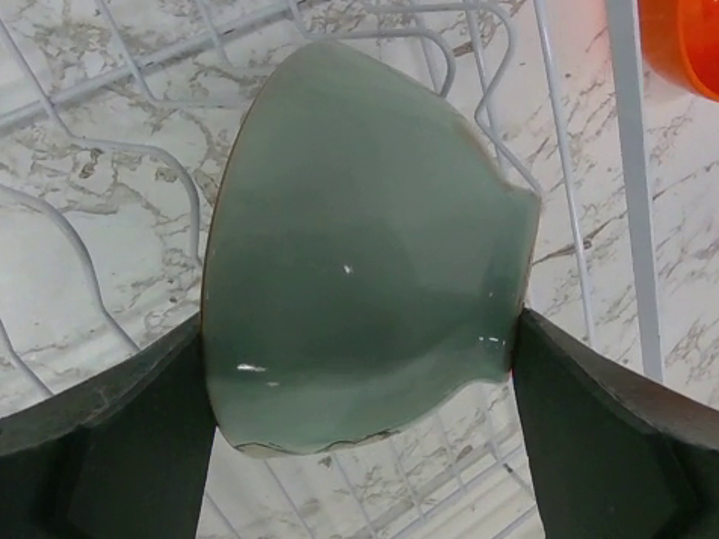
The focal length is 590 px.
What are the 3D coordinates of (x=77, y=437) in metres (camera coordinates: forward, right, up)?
(0.076, -0.035, -0.021)

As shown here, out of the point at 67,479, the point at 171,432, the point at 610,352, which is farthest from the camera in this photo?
the point at 610,352

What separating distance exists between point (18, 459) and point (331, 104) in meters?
0.09

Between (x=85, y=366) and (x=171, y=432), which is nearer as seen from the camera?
(x=171, y=432)

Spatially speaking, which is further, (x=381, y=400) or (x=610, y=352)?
(x=610, y=352)

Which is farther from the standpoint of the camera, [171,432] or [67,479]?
[171,432]

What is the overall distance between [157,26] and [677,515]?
22.0 centimetres

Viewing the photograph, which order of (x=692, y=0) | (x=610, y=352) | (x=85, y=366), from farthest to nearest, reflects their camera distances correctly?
1. (x=610, y=352)
2. (x=692, y=0)
3. (x=85, y=366)

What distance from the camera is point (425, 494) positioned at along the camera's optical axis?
385 millimetres

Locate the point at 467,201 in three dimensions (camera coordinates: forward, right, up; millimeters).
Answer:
(140, 26, 16)

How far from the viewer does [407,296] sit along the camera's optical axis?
0.431 ft

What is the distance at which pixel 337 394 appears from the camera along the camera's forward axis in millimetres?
133

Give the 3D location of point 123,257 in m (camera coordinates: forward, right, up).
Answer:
(0.243, -0.097, 0.005)

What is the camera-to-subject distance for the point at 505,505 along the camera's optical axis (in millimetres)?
429

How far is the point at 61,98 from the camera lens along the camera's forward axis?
0.21 meters

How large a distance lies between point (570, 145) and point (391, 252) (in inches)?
9.37

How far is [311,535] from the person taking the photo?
13.83 inches

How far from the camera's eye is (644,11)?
0.27 metres

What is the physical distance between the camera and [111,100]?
219 mm

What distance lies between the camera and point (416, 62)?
0.27 meters

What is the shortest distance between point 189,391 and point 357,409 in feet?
0.13

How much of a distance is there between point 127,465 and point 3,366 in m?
0.19

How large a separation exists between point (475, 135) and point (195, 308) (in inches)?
6.39
